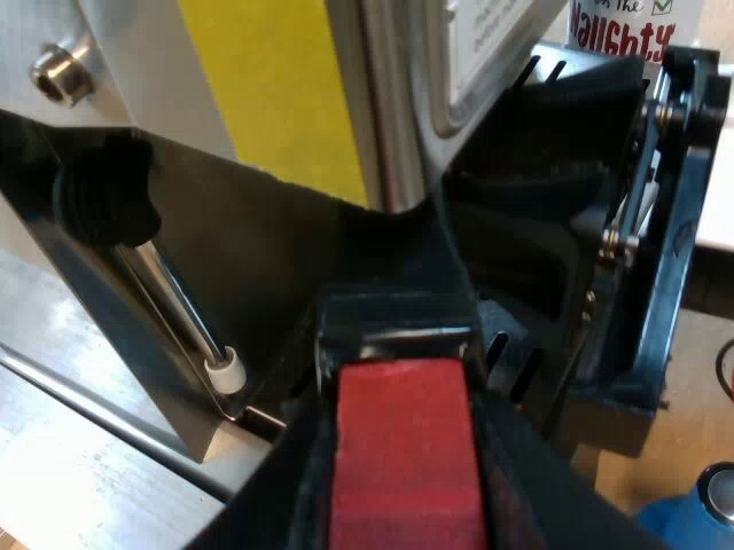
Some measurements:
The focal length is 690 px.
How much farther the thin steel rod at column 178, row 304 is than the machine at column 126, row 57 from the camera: 11.6 cm.
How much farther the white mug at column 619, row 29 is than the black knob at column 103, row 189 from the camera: 23.8 cm.
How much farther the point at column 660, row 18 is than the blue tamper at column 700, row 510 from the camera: 18.1 cm.
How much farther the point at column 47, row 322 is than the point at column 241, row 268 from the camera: 6.9 cm.
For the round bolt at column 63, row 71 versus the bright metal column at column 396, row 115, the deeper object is the round bolt.
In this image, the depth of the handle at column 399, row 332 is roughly 10.1 cm.
